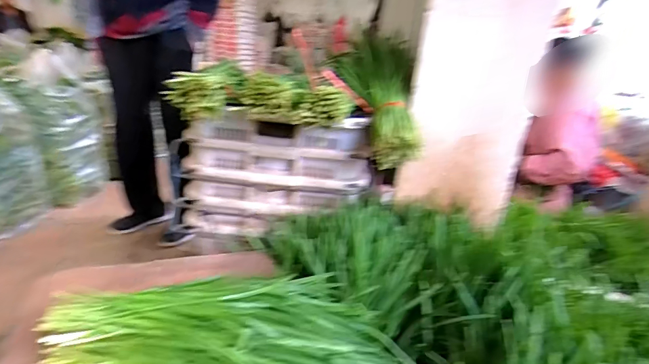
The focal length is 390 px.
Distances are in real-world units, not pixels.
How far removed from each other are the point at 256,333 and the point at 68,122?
4.994 ft

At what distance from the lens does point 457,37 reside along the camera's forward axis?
84.2cm

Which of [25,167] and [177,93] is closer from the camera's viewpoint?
[177,93]

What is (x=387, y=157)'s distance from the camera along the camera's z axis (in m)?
0.863

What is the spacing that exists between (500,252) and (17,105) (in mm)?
1675

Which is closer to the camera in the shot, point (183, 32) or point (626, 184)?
point (183, 32)

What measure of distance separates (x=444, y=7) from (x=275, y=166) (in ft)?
1.671

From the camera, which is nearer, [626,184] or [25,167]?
[25,167]

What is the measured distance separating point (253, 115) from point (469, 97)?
46.9 cm

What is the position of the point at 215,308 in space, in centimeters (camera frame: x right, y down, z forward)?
(-16.1, 18.8, 58.4)

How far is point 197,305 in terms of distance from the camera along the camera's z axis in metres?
0.579

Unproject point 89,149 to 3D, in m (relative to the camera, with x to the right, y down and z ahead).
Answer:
(-1.042, -0.143, 1.750)

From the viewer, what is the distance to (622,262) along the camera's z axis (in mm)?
907

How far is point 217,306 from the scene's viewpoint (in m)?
0.587

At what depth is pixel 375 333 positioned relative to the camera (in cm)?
67.4

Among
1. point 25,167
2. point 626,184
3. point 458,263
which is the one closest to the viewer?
point 458,263

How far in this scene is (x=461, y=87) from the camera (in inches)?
34.16

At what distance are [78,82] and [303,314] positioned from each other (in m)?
1.666

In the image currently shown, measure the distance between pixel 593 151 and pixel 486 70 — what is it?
0.912 metres

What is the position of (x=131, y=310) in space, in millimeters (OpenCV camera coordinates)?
(-273, 183, 559)

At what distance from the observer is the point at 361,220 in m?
0.840

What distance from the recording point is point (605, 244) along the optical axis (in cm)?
102.0

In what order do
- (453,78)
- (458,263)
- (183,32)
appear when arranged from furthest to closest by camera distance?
1. (183,32)
2. (453,78)
3. (458,263)
